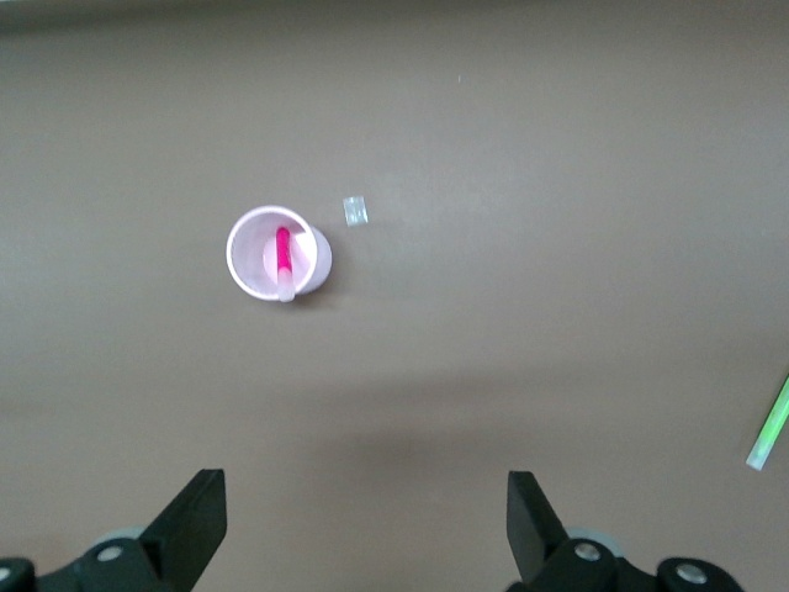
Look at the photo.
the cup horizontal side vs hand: left
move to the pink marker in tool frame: 10 cm to the left, then 5 cm up, then 30 cm forward
